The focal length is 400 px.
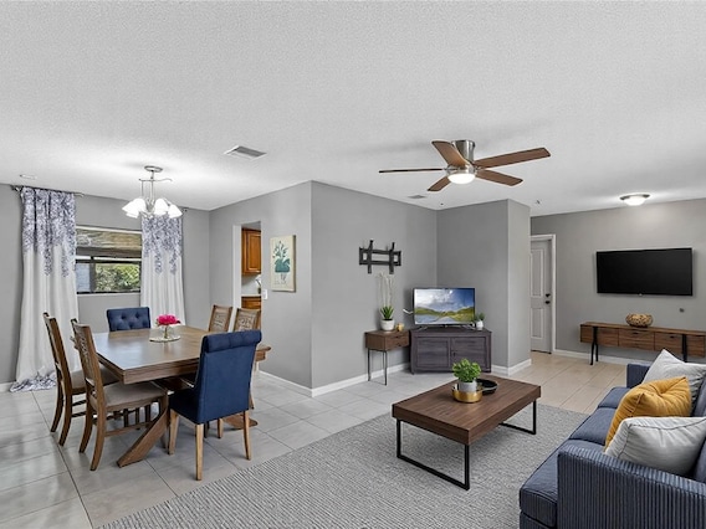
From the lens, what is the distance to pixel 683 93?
2.23 m

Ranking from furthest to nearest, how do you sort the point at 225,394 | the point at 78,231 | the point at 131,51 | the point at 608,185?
the point at 78,231 → the point at 608,185 → the point at 225,394 → the point at 131,51

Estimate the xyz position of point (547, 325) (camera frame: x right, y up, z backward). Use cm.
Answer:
(334, -106, -673)

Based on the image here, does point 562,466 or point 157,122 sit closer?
point 562,466

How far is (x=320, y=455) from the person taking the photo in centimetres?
305

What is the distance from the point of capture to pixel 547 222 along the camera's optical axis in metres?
6.72

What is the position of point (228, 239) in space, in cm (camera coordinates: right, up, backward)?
(-188, 38, -611)

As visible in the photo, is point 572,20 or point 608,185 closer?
point 572,20

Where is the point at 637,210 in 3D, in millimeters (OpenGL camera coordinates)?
(4230, 804, -5791)

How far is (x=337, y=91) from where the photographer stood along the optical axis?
2282 mm

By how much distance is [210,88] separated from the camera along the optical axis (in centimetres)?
226

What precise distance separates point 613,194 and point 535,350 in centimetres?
310

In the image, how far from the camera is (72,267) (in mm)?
5194

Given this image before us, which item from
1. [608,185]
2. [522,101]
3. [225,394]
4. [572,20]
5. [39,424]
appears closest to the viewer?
[572,20]

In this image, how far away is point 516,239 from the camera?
555 centimetres

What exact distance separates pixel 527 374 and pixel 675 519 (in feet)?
14.0

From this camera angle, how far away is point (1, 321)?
4.79 m

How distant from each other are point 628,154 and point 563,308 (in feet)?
12.4

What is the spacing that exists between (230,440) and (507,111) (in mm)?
3256

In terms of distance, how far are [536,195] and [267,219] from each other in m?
3.51

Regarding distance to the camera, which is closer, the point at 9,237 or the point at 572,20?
the point at 572,20

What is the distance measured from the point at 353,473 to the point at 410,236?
3706mm

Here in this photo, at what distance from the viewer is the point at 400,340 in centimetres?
518
